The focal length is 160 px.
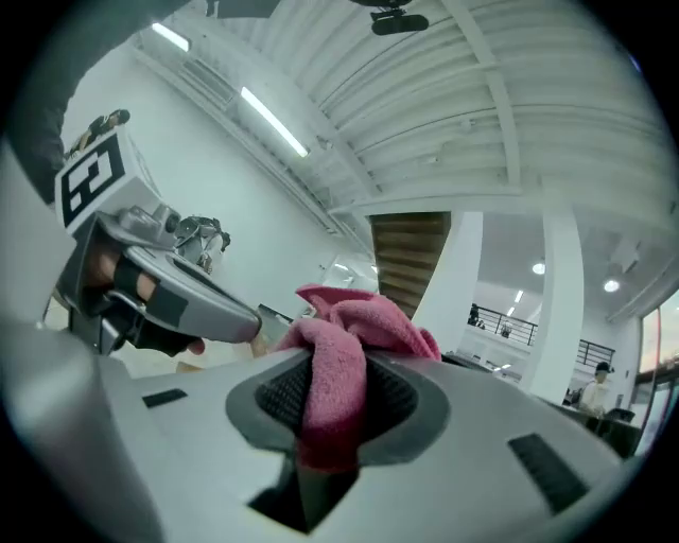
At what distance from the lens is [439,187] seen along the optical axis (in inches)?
56.49

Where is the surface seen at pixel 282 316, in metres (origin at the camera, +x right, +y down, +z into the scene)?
(-1.247, 1.078, 3.436)

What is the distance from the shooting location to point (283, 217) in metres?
3.092

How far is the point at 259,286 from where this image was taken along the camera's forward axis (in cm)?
304.8

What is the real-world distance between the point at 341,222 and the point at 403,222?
1304 mm

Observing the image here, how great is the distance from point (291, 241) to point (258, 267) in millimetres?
868

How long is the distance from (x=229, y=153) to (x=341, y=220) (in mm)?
2482

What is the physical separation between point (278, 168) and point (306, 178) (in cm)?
59.7

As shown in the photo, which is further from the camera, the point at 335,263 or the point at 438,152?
the point at 335,263

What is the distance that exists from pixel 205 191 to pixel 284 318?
9.856 ft

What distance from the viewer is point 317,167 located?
7.855ft

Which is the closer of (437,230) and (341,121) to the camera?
(341,121)

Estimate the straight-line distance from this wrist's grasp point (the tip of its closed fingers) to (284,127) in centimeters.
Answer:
233.1

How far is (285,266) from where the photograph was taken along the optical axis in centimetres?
331.6

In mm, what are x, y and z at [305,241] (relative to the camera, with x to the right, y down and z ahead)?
(-728, -612, 3471)

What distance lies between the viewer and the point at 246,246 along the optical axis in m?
2.767

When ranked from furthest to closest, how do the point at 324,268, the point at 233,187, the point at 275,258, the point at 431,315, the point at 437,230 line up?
1. the point at 324,268
2. the point at 275,258
3. the point at 233,187
4. the point at 437,230
5. the point at 431,315

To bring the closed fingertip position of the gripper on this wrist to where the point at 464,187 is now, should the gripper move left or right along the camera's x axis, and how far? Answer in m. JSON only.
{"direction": "right", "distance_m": 1.234}

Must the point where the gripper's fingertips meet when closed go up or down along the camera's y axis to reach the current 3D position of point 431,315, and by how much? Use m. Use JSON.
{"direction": "down", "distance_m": 0.338}

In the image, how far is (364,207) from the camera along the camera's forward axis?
235.2 cm

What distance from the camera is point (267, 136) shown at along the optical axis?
2225 mm

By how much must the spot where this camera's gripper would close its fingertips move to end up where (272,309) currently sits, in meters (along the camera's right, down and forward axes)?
(-1.424, 0.823, 3.182)

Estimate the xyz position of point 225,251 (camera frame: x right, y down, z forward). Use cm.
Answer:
(-203.2, -30.8, 254.6)

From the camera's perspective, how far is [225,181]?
229.6 cm

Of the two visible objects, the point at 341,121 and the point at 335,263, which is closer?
the point at 341,121

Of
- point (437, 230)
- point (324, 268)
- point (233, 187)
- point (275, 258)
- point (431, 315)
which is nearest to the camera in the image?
point (431, 315)

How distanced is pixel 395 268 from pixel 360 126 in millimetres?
2181
